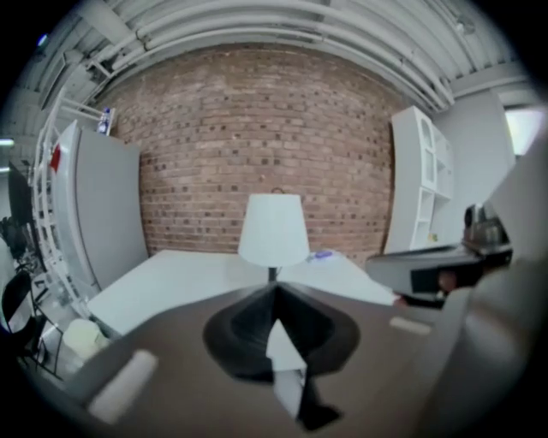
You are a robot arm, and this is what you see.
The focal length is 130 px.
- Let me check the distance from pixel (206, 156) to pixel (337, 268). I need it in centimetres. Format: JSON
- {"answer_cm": 104.0}
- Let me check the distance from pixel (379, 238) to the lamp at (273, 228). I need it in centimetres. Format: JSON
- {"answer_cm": 120.6}
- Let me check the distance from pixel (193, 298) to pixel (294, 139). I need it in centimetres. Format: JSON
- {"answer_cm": 101.4}
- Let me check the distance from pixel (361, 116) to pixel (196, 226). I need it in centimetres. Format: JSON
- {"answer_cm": 155.3}
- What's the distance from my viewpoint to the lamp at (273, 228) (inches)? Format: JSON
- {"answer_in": 12.0}
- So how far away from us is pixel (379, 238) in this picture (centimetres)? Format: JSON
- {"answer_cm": 99.7}
